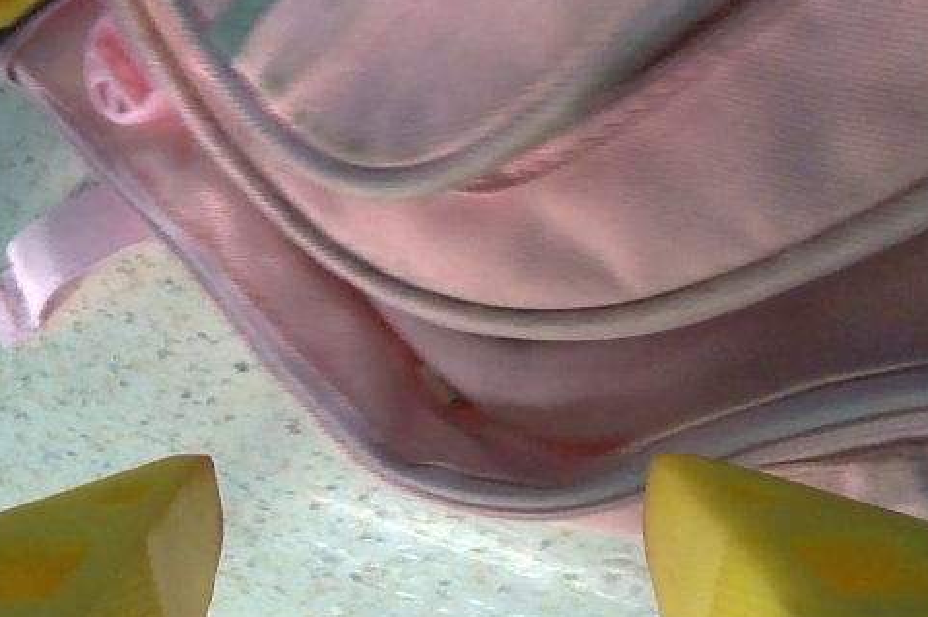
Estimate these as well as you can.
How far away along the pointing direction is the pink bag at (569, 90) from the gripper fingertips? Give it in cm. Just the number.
3.5

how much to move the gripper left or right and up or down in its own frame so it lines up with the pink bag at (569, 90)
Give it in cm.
right by 1.9 / up by 4.0

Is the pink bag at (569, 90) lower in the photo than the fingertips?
no

